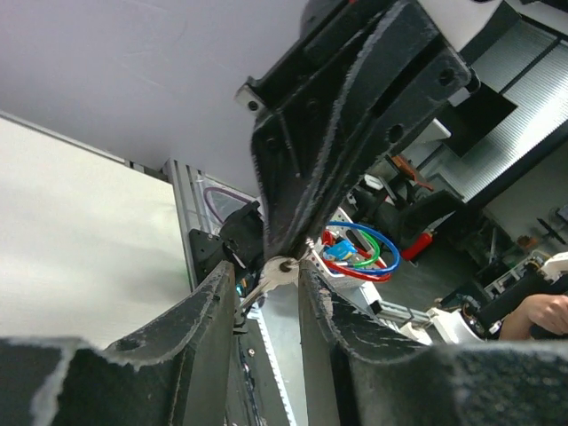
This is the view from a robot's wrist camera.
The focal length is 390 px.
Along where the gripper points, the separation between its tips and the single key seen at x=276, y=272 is 0.2 inches.
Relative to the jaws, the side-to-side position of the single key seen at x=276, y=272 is 0.2 inches to the right.
